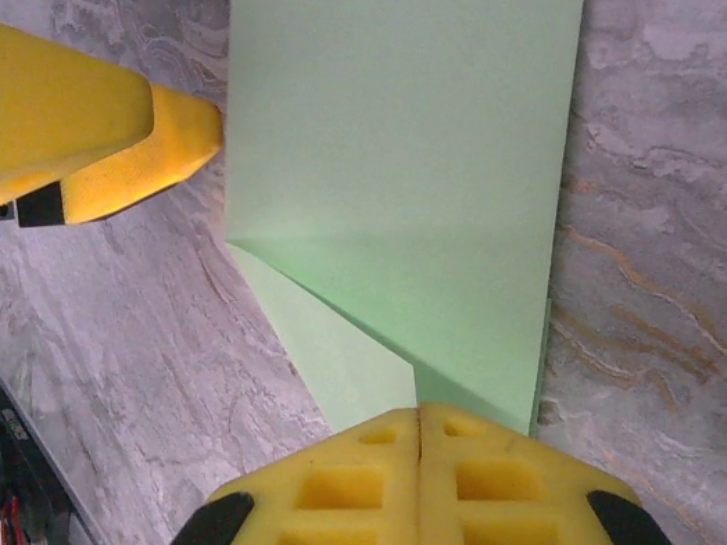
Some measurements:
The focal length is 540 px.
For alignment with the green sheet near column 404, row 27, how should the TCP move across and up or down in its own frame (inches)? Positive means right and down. [-0.1, -2.3]
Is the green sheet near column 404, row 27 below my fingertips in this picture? no
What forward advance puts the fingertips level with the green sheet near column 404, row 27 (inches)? 3.3
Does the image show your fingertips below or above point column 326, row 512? above
